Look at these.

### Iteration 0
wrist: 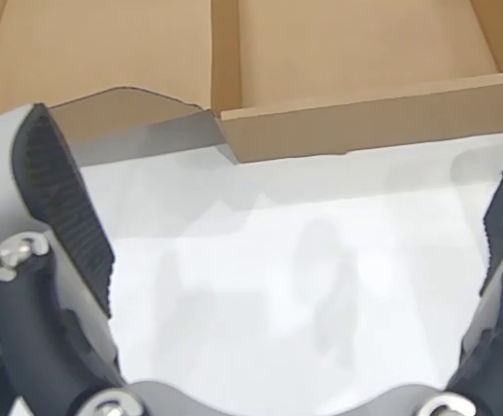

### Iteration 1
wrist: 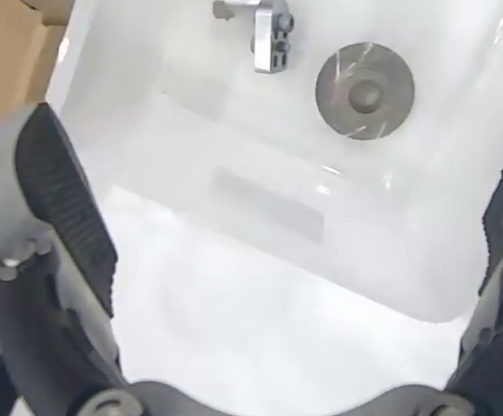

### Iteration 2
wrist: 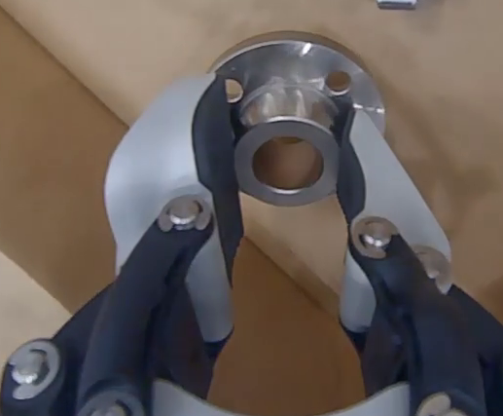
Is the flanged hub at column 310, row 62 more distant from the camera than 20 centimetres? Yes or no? no
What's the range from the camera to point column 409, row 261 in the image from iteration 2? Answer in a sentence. Point column 409, row 261 in the image from iteration 2 lies at roughly 8.9 centimetres from the camera.
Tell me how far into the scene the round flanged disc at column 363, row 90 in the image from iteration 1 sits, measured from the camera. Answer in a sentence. Judging by eye, the round flanged disc at column 363, row 90 in the image from iteration 1 is 25.4 centimetres from the camera.
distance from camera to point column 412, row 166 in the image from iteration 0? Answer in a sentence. Point column 412, row 166 in the image from iteration 0 lies at roughly 32.3 centimetres from the camera.
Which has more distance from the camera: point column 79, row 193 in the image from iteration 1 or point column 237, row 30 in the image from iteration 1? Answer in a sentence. Of the two, point column 237, row 30 in the image from iteration 1 and point column 79, row 193 in the image from iteration 1, the farther is point column 237, row 30 in the image from iteration 1.
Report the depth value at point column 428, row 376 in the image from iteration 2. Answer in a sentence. In camera coordinates, point column 428, row 376 in the image from iteration 2 has a depth of 7.0 centimetres.
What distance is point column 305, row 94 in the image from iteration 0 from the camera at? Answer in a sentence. The distance between the lens and point column 305, row 94 in the image from iteration 0 is 35.8 centimetres.
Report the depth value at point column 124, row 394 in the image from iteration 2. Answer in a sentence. Point column 124, row 394 in the image from iteration 2 has a depth from the camera of 6.8 centimetres.
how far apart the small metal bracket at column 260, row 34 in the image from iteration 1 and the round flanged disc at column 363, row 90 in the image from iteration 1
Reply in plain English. Straight-line distance, the small metal bracket at column 260, row 34 in the image from iteration 1 to the round flanged disc at column 363, row 90 in the image from iteration 1: 6.6 centimetres.
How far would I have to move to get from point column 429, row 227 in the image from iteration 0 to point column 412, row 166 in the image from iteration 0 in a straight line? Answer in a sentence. Point column 412, row 166 in the image from iteration 0 lies at a distance from point column 429, row 227 in the image from iteration 0 of about 4.3 centimetres.
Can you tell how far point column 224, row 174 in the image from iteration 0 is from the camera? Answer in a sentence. The picture puts point column 224, row 174 in the image from iteration 0 at a depth of 33.8 centimetres.
